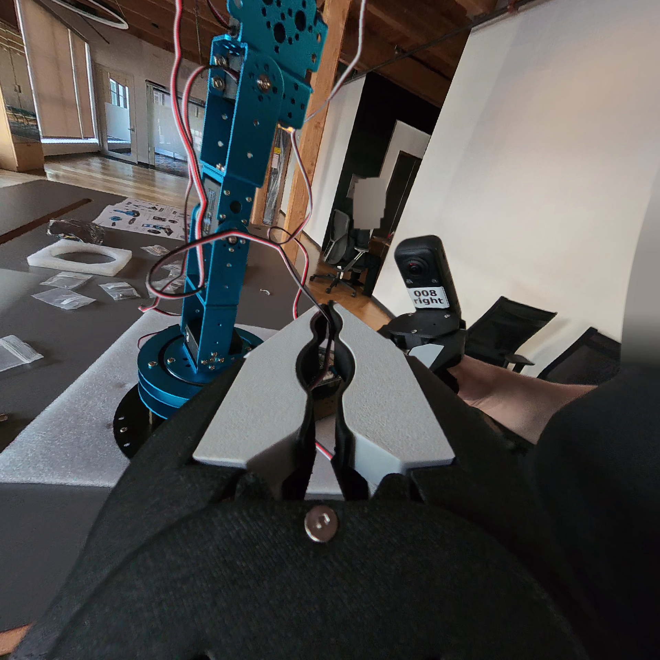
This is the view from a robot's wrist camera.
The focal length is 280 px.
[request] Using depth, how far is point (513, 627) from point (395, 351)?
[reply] Around 6.8 cm.
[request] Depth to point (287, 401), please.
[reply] Around 7.9 cm.
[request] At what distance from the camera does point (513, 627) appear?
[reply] Around 3.9 cm.
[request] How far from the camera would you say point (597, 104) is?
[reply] Around 180.2 cm.
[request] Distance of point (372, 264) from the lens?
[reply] Around 378.0 cm.
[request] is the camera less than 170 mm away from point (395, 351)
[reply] Yes.
